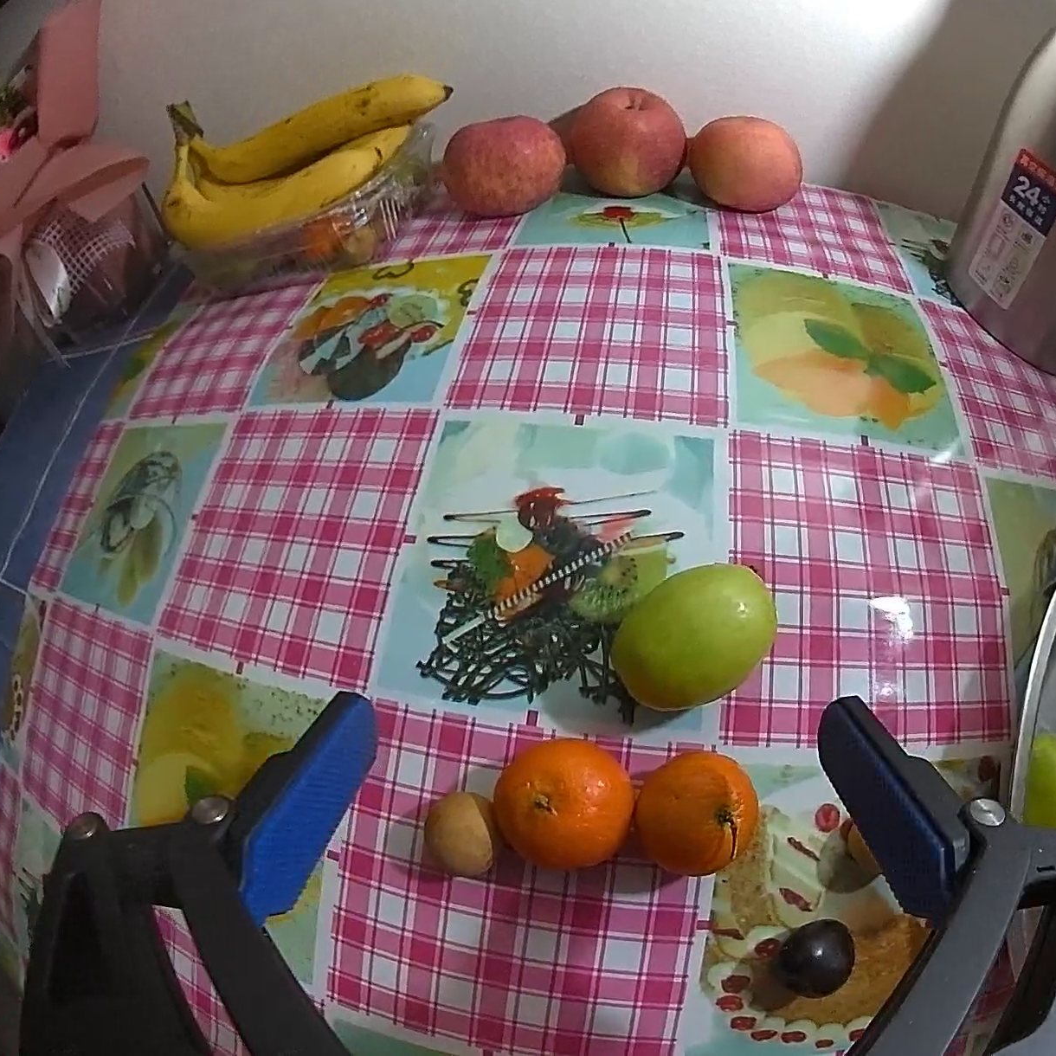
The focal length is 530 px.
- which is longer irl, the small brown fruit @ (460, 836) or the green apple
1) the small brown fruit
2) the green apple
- 2)
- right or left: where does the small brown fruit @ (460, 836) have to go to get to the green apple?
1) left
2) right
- 2)
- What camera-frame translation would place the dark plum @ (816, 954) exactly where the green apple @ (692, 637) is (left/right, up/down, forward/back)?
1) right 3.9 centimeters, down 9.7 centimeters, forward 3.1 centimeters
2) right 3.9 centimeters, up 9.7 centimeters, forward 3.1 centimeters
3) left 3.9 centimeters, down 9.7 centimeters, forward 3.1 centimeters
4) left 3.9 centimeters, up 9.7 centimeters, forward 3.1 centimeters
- 4)
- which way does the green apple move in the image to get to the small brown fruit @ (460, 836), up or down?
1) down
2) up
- 1)
